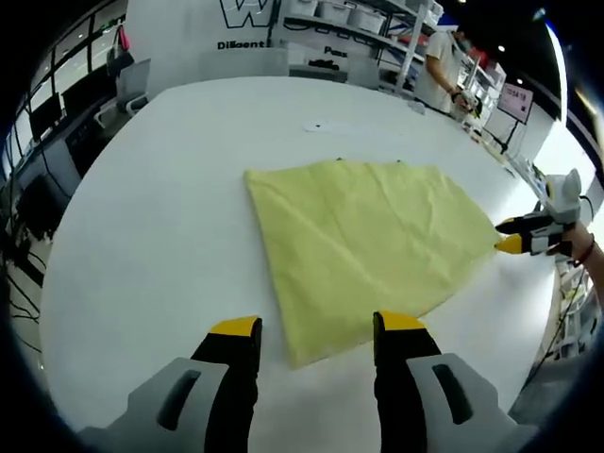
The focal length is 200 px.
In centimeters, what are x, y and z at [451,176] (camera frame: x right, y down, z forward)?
(31.9, -11.2, 34.6)

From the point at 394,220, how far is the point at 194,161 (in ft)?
0.886

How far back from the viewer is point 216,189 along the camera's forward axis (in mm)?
209

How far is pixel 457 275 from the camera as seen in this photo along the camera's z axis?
0.183 meters

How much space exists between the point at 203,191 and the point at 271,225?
0.095m

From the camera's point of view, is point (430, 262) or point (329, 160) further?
point (329, 160)

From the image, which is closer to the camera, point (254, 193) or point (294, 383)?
point (294, 383)

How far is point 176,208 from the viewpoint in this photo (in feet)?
0.601

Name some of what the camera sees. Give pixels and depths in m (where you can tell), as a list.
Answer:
- white table [160,217]: 0.172 m
- standing person [444,66]

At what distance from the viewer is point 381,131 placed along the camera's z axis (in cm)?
40.6

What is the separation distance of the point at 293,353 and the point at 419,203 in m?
0.243

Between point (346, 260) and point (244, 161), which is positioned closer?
point (346, 260)

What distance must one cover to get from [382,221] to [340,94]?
0.596 metres

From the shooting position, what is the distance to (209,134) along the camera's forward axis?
288 millimetres

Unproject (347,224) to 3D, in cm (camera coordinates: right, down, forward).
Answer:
(4.1, -0.3, 19.9)

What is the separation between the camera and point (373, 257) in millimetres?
178

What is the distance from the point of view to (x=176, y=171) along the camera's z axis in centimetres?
22.0

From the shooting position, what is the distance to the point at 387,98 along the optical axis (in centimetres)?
76.0
